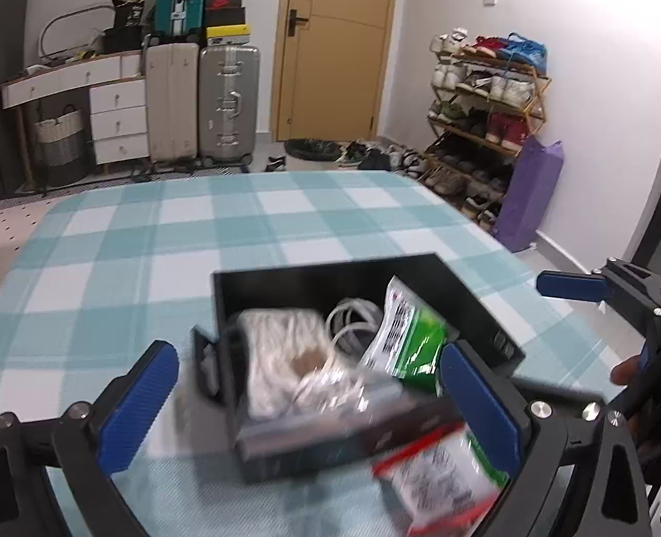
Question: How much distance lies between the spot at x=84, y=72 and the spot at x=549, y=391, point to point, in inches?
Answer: 78.8 in.

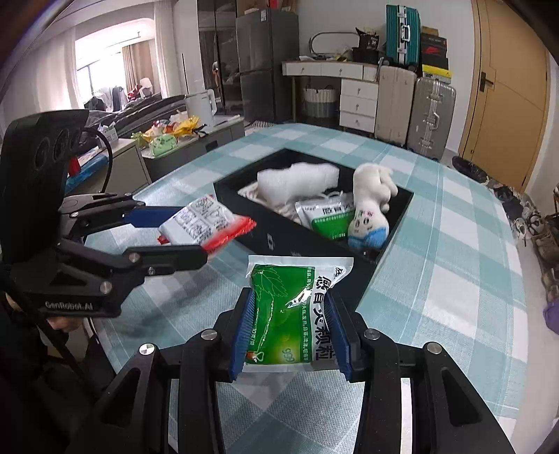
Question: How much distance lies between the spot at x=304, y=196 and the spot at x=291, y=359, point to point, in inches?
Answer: 6.3 in.

